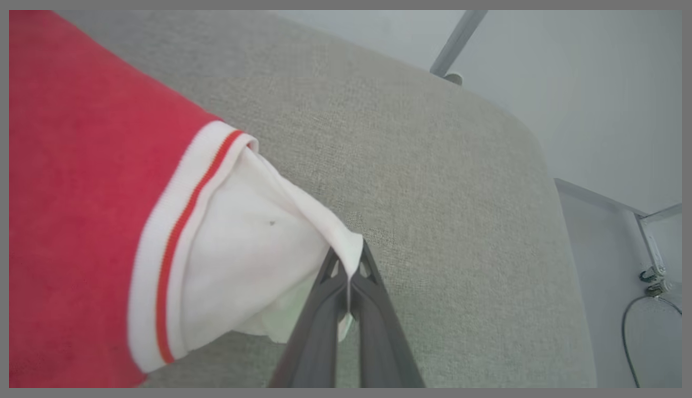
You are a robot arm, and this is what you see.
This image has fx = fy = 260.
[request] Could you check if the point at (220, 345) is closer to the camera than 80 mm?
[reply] Nope
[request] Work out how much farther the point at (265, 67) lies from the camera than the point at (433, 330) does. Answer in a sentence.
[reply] The gap is 57 mm.
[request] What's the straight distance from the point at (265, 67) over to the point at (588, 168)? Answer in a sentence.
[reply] My estimate is 886 mm.
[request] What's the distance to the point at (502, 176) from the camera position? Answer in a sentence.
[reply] It's about 262 mm away.
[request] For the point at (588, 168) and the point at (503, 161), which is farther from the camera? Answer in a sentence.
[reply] My answer is the point at (588, 168).
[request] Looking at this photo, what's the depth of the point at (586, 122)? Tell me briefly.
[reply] Around 579 mm.
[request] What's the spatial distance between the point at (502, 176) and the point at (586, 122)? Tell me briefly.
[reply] approx 532 mm
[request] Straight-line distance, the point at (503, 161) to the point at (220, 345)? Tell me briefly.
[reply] Looks like 296 mm.
